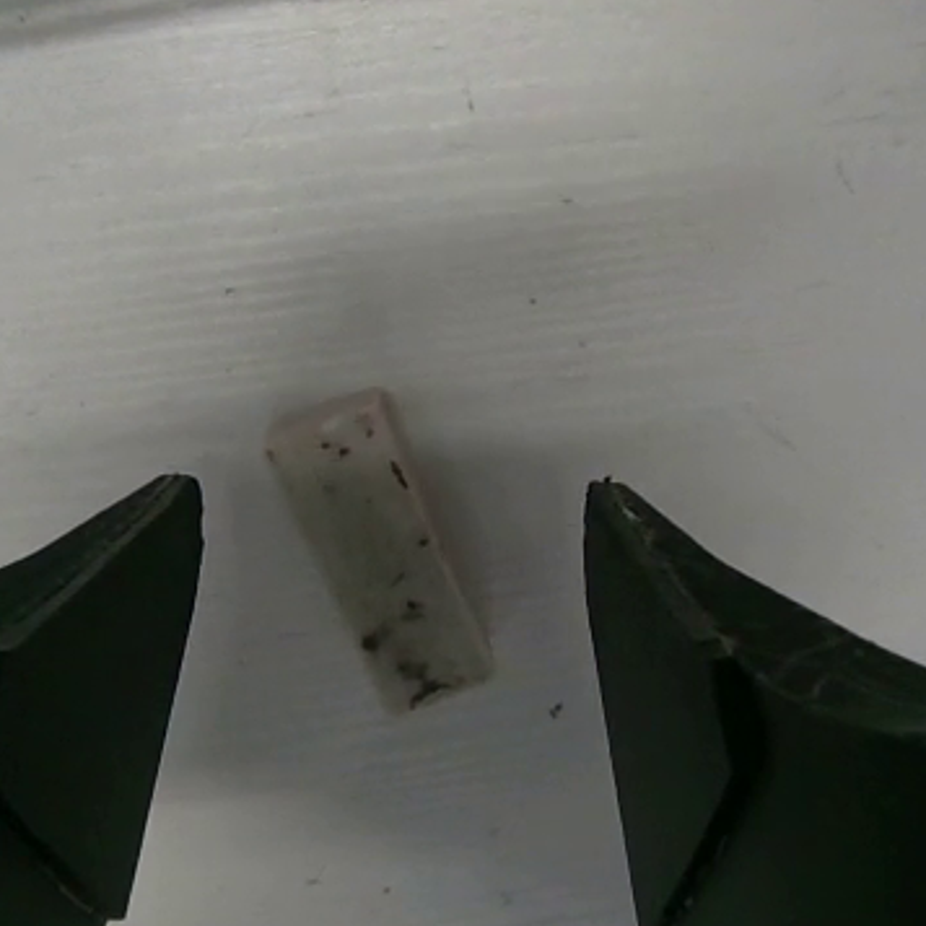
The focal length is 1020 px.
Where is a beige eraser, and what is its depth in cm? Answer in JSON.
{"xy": [343, 457], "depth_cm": 16.0}
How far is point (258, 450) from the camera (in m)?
0.171
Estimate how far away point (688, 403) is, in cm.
17.1
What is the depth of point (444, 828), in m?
0.196
